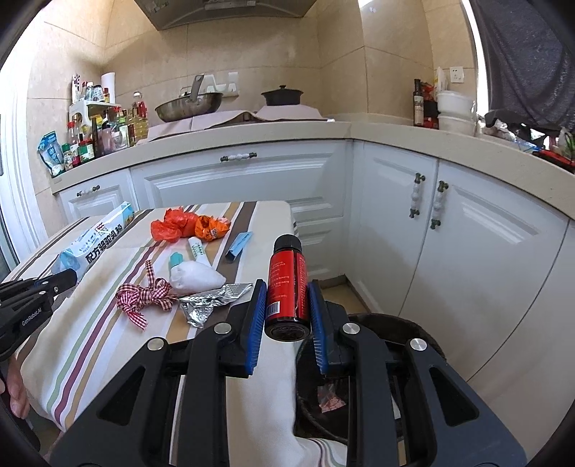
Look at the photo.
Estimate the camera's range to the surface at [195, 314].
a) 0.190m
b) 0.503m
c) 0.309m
a
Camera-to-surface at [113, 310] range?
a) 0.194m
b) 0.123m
a
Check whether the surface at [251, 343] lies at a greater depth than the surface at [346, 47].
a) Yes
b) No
b
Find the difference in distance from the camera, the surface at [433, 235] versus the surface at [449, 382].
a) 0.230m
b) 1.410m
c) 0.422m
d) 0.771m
c
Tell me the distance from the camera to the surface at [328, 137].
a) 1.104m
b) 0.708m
b
